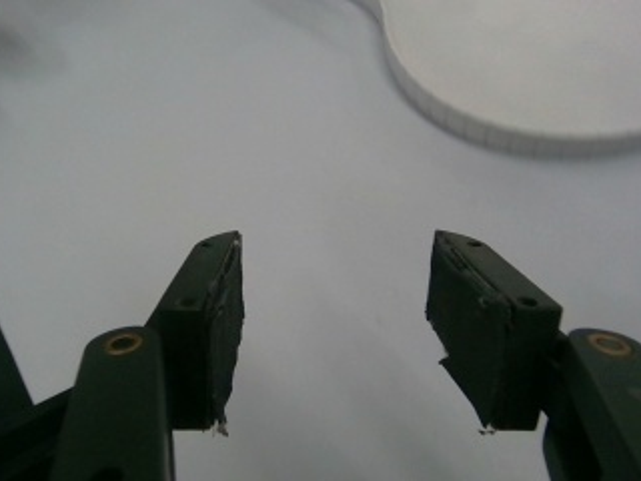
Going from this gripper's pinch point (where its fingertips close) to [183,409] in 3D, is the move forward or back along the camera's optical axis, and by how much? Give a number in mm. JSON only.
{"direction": "back", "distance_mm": 42}

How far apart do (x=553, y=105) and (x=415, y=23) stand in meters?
0.080

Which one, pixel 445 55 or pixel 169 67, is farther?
pixel 169 67

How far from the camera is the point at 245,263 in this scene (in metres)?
0.201

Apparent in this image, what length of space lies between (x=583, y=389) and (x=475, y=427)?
10.6 cm

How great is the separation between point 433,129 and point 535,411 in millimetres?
157

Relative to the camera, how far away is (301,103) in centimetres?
23.1

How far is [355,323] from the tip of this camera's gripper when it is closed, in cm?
7.3

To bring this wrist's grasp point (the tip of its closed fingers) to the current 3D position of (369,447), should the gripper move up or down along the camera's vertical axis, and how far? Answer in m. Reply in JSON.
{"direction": "down", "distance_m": 0.070}

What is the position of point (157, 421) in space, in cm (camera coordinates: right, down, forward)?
(-2.0, 2.2, 5.2)

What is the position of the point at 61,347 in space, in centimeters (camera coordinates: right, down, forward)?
(-12.6, 5.2, 20.4)

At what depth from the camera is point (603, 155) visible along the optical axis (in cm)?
18.4

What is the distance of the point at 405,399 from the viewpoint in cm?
16.4

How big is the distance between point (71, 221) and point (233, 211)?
0.097 meters

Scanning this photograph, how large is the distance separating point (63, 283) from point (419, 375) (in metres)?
0.181

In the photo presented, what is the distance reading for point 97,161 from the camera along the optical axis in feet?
0.810

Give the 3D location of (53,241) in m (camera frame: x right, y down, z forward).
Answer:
(-0.147, 0.001, 0.231)

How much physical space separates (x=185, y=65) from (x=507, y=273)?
0.243 metres

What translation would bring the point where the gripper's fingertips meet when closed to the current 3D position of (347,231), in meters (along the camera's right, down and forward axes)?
(0.009, -0.010, 0.084)

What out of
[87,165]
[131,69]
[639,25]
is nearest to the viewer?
[639,25]

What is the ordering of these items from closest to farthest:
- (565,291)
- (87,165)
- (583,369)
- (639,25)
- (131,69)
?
1. (583,369)
2. (565,291)
3. (639,25)
4. (87,165)
5. (131,69)

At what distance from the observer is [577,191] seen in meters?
0.182

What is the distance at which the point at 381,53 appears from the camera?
0.764ft

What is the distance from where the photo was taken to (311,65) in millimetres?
240

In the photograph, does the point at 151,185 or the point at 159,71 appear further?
the point at 159,71

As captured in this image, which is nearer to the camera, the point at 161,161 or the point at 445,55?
the point at 445,55

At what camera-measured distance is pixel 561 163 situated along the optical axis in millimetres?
188
